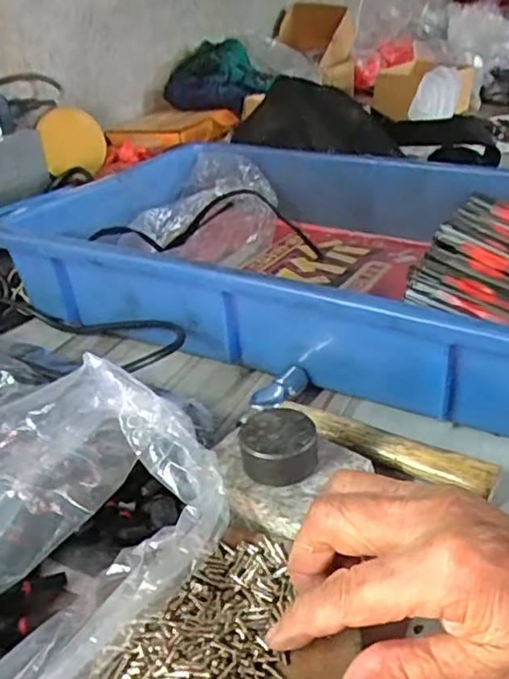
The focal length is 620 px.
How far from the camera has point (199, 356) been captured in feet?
1.49

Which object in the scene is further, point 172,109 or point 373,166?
point 172,109

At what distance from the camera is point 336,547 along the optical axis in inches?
8.92

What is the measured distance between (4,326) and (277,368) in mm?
239

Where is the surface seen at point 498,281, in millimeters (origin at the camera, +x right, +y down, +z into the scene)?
(177, -42, 443)

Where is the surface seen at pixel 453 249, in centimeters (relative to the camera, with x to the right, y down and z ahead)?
(14.9, -6.7, 46.3)

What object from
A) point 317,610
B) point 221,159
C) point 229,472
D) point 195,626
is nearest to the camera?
point 317,610

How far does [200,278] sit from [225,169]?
0.29 m

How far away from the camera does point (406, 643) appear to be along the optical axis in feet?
0.67

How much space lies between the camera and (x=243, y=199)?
2.088ft

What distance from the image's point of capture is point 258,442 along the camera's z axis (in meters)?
0.29

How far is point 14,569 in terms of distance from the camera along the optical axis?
0.870 ft

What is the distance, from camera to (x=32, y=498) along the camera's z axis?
27.8 centimetres

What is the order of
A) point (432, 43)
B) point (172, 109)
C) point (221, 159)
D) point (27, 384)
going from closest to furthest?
point (27, 384) → point (221, 159) → point (172, 109) → point (432, 43)

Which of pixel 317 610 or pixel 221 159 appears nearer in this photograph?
pixel 317 610

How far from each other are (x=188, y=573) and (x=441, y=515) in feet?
0.39

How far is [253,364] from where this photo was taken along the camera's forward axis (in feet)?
1.41

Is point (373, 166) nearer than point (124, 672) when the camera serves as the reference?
No

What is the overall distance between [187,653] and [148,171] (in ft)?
1.64

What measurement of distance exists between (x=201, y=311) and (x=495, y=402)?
199 millimetres

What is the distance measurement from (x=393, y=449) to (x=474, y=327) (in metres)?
0.08

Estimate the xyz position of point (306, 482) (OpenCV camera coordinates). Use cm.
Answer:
(2.5, 7.0, 29.4)

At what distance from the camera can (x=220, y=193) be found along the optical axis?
0.66m
